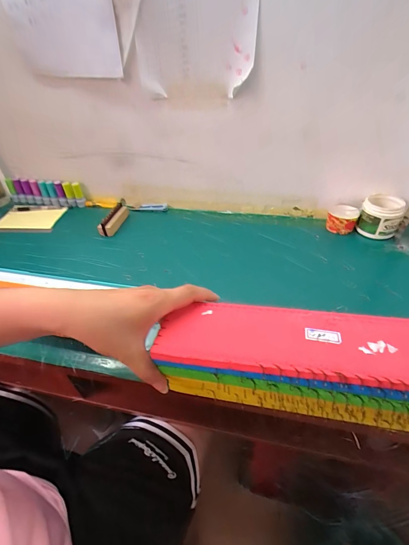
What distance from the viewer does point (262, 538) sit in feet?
2.57

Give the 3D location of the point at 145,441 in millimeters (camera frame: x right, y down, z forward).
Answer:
(-98, 284, 478)

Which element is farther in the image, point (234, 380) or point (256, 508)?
point (256, 508)

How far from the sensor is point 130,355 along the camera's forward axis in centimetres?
28.9

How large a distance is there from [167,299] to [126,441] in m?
0.33

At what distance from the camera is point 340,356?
27.1cm

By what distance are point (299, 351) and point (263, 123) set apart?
1.531ft

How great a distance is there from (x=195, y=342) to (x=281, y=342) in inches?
3.49

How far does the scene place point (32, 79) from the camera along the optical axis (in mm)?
535

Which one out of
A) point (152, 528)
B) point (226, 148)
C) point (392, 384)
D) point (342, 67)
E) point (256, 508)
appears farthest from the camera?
point (256, 508)

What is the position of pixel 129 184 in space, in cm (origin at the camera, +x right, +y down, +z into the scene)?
(-18.5, -21.7, 69.9)

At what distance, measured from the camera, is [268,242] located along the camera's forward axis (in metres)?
0.57

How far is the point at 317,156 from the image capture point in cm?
61.2

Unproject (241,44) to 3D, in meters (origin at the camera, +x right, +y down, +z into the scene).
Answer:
(0.063, -0.386, 0.481)

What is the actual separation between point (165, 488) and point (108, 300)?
1.084 feet

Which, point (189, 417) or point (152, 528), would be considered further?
point (189, 417)

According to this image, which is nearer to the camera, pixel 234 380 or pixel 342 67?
pixel 234 380

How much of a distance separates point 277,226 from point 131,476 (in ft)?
1.74

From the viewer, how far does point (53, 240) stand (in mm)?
622

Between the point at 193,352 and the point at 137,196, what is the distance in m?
0.54

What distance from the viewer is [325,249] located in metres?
0.56

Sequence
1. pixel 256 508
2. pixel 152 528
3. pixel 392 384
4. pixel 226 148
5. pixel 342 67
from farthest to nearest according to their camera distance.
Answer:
1. pixel 256 508
2. pixel 226 148
3. pixel 342 67
4. pixel 152 528
5. pixel 392 384

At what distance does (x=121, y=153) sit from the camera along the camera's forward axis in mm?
643
